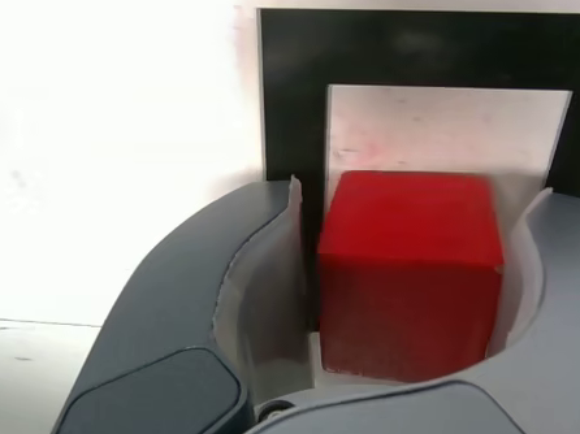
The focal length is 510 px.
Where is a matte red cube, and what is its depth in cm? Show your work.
Position in the image: (410, 244)
Edge pixels: (321, 275), (501, 279)
Size in the image = sqrt((501 - 321)**2 + (279 - 275)**2) = 180 px
Physical size ~ 3.8 cm
Depth = focal length * physical size / size in the image = 510 * 3.8 / 180 = 10.8 cm
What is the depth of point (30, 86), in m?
0.14
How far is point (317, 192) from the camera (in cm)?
15.0
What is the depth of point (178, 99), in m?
0.14
